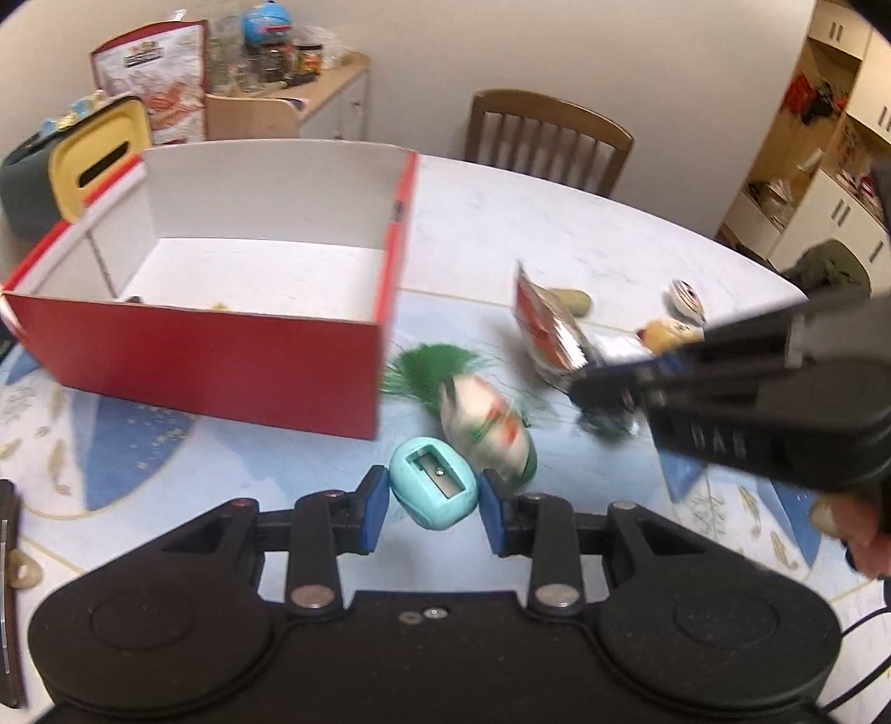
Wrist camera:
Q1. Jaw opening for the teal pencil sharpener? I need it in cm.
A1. 2.9

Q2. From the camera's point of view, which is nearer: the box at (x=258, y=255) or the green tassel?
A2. green tassel

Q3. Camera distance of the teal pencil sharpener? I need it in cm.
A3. 15.1

